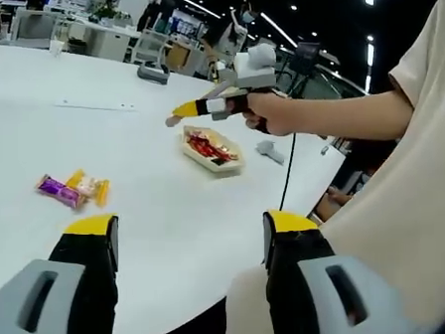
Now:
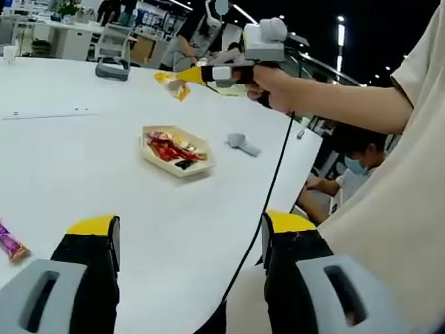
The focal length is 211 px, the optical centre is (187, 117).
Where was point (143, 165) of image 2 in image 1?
[181, 158]
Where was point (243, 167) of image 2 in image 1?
[270, 171]
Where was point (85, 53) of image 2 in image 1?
[122, 55]
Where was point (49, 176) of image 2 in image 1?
[98, 158]
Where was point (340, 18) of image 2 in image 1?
[369, 37]
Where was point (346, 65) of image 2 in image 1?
[374, 85]
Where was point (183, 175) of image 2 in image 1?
[217, 170]
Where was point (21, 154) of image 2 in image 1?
[71, 137]
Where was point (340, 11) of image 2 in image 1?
[369, 30]
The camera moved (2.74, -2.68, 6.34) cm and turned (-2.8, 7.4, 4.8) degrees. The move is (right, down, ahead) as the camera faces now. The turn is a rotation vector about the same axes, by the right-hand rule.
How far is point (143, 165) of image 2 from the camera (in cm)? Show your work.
Match in image 1: (181, 158)
Lens distortion: small
With the camera's turn undone = (181, 158) rotated by (2.8, -7.4, -4.8) degrees = (157, 149)
Parallax in y = 149 - 165 = -16 px
Pixels from centre = 149 - 117 = 32 px
Depth = (focal length * move down - pixels from centre * move ahead) / parallax = (211 * (-2.68) - 32 * 6.34) / (-16) = (-565.48 - 202.88) / (-16) = -768.36 / (-16) = 48.0 cm
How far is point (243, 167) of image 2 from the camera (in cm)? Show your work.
Match in image 1: (270, 171)
Lens distortion: too large to triangulate
Depth ≈ 63.2 cm
